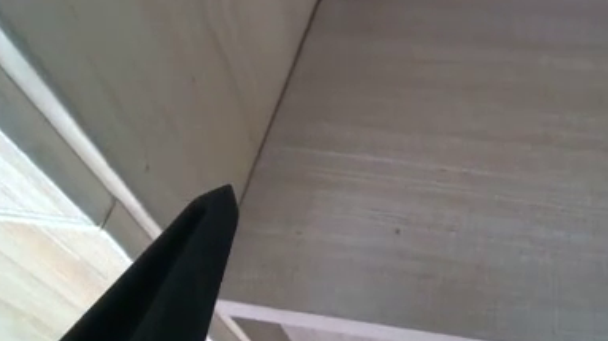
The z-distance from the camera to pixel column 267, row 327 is 18 inches.
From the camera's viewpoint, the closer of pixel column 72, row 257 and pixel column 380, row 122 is pixel column 72, row 257.
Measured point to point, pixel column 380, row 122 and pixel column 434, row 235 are 4 inches apart.
